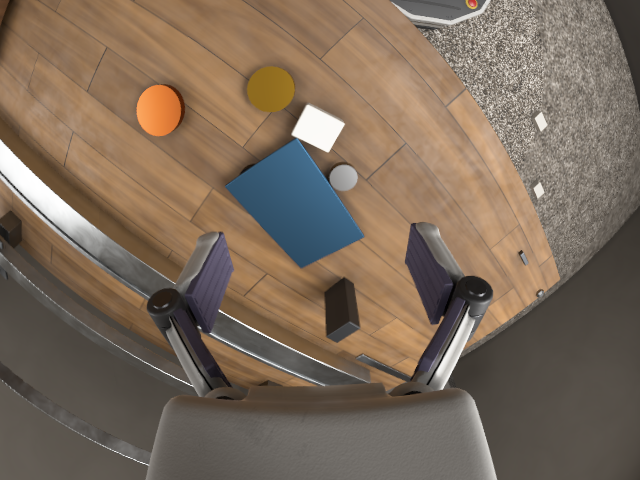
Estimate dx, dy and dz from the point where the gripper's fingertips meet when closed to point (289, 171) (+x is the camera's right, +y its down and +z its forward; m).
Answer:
(-0.045, -0.109, 0.280)

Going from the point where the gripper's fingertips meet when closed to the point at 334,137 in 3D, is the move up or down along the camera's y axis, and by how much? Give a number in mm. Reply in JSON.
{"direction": "up", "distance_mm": 150}

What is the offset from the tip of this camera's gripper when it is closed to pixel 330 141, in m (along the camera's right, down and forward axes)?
(0.016, -0.145, 0.248)

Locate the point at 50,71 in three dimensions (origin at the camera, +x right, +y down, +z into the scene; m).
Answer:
(-0.516, -0.323, 0.288)

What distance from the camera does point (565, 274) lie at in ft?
5.531

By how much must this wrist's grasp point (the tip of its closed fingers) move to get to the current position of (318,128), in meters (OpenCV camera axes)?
(-0.001, -0.161, 0.237)

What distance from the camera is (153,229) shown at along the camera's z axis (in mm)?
496

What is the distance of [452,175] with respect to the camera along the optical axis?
1.456ft

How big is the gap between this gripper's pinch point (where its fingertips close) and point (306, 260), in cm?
39.9

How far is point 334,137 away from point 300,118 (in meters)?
0.055

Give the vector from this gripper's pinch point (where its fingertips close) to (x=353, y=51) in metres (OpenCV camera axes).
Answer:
(0.049, -0.272, 0.199)

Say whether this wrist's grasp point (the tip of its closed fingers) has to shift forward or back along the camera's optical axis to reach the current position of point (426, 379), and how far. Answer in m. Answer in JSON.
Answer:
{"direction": "back", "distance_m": 0.064}

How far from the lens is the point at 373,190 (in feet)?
1.513

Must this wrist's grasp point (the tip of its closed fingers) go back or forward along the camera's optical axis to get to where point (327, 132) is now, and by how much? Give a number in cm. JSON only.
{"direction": "forward", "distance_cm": 24.1}

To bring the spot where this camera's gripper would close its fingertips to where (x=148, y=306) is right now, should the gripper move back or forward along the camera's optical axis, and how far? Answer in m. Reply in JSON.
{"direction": "back", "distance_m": 0.047}

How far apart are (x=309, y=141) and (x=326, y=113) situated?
0.047 meters

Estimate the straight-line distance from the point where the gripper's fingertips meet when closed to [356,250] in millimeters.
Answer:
401

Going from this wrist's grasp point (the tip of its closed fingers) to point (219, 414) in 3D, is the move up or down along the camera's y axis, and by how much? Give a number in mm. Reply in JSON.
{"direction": "down", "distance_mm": 31}

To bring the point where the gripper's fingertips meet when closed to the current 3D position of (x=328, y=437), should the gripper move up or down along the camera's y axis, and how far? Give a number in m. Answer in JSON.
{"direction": "down", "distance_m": 0.032}

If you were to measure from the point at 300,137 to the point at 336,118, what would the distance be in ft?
0.190
